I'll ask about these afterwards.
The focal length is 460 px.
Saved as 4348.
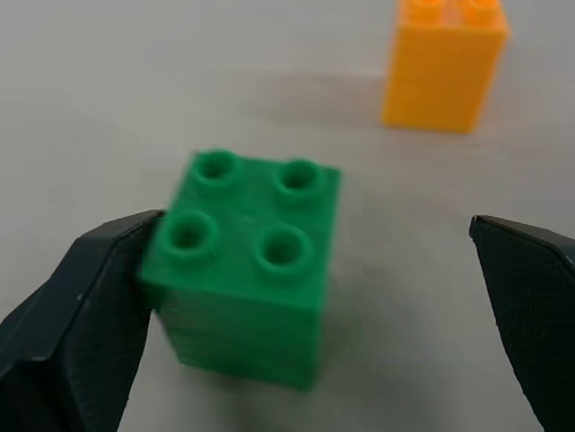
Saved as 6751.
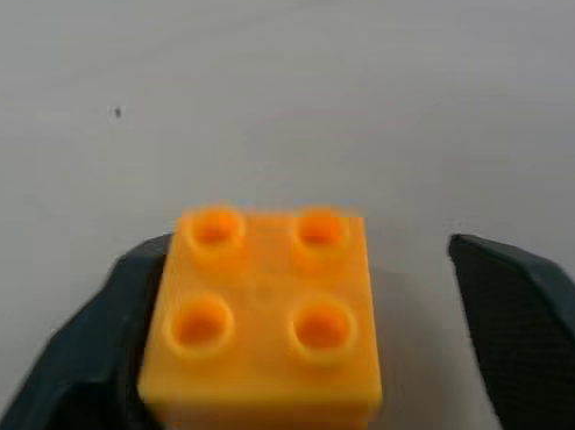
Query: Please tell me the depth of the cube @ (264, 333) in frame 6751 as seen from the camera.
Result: 6.8 centimeters from the camera.
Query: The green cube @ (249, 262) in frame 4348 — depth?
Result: Roughly 8.0 centimeters from the viewpoint.
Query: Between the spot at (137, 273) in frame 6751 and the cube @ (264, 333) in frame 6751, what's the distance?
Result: They're about 2.3 centimeters apart.
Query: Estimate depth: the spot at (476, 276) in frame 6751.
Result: The camera is 8.5 centimeters from the spot at (476, 276) in frame 6751.
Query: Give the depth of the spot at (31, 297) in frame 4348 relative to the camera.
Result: It's about 6.5 centimeters away.
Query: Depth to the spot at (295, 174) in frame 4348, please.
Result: Depth: 8.9 centimeters.
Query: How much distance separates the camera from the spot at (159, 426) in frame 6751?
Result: 6.9 centimeters, roughly.
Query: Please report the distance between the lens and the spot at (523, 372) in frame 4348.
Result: 7.8 centimeters, roughly.
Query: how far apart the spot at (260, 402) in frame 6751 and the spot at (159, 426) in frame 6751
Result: Close to 1.8 centimeters.
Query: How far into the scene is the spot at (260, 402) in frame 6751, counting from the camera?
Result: It's 6.3 centimeters away.
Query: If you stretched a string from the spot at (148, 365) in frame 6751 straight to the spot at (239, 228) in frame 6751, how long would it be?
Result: Just about 2.7 centimeters.
